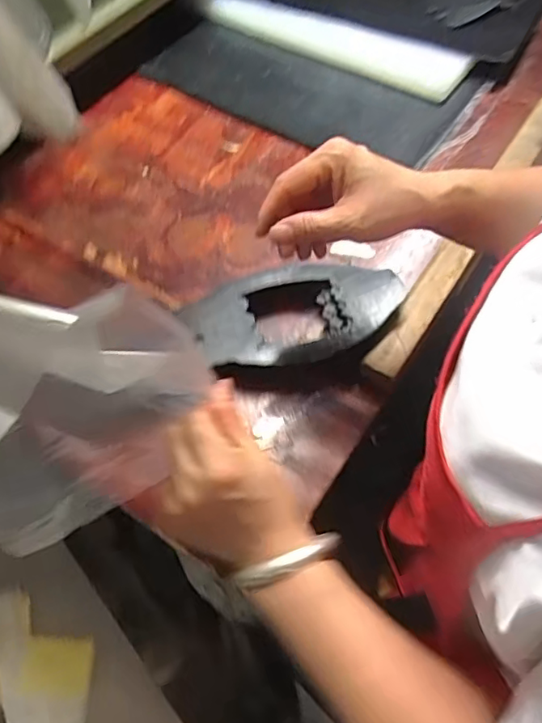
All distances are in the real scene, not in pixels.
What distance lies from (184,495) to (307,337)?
0.843ft

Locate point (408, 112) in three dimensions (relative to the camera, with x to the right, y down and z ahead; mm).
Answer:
(167, -303, 697)

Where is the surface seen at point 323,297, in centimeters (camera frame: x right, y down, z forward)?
(5.0, -6.1, 54.8)

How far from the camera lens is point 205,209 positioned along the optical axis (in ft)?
2.078

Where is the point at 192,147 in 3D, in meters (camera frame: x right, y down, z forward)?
(-0.094, -0.255, 0.684)

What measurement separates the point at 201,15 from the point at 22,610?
771mm

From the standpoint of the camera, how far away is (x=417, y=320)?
1.708ft

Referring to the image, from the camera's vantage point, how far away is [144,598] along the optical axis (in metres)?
1.089

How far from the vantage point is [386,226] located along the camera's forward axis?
39.0cm

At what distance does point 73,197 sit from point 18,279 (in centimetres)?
11.7

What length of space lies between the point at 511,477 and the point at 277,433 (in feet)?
0.866

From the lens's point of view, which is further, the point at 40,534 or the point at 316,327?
the point at 316,327

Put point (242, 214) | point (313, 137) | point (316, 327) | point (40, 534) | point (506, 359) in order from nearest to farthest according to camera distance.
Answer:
point (506, 359), point (40, 534), point (316, 327), point (242, 214), point (313, 137)

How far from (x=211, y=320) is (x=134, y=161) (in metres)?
0.272

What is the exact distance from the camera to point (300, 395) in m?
0.513

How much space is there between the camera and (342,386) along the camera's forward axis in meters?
0.511

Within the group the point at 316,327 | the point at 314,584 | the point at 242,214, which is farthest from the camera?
the point at 242,214

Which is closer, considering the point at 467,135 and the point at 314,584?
the point at 314,584

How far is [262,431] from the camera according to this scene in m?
0.499

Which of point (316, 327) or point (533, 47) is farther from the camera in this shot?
point (533, 47)

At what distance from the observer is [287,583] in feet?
1.137

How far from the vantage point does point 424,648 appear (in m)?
0.341

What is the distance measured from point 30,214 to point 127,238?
0.388ft
